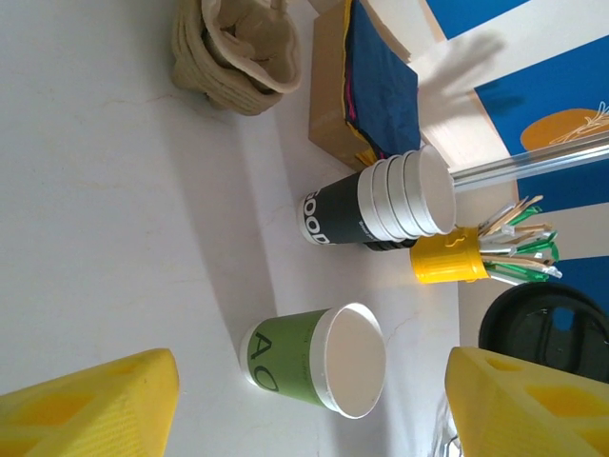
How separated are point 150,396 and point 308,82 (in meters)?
0.488

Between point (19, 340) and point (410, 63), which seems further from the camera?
point (410, 63)

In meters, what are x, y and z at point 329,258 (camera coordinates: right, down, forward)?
(0.031, 0.038, 0.473)

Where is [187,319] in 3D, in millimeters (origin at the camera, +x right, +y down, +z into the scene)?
(-97, 76, 310)

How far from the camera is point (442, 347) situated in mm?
689

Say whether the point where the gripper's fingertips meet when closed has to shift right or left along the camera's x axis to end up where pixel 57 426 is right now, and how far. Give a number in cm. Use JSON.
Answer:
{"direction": "left", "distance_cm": 4.2}

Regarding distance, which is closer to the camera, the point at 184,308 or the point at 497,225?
the point at 184,308

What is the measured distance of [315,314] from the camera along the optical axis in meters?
0.307

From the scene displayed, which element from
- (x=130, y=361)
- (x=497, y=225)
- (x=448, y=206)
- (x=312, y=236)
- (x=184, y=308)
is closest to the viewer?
(x=130, y=361)

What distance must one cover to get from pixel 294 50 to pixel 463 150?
25.35 inches

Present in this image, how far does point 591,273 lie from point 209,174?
2.432 ft

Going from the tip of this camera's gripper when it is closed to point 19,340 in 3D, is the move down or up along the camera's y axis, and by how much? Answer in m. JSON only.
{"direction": "down", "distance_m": 0.033}

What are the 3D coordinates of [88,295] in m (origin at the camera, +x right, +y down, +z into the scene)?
(-0.149, 0.047, 0.256)

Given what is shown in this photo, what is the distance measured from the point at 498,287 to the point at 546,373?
82.1cm

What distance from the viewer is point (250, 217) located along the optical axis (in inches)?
15.08

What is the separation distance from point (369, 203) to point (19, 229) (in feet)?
0.904

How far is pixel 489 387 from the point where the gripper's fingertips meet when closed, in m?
0.041

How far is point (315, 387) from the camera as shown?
27.2 centimetres

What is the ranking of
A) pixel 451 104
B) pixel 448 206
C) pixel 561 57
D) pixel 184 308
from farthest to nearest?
pixel 451 104 > pixel 561 57 > pixel 448 206 > pixel 184 308

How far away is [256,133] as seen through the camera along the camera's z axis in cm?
41.1

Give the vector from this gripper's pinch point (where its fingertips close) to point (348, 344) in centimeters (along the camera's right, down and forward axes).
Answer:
(3.5, 6.1, 21.7)

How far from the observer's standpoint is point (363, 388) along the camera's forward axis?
30.4cm

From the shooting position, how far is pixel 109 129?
0.288 m

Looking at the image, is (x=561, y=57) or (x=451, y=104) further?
(x=451, y=104)

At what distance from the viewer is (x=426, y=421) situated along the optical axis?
593 mm

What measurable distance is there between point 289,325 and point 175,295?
0.318ft

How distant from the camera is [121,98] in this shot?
0.299m
